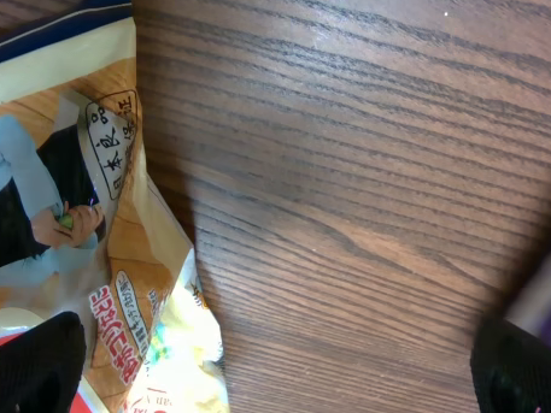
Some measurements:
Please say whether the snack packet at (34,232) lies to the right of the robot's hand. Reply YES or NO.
NO

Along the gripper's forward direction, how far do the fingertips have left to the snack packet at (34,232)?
16 millimetres

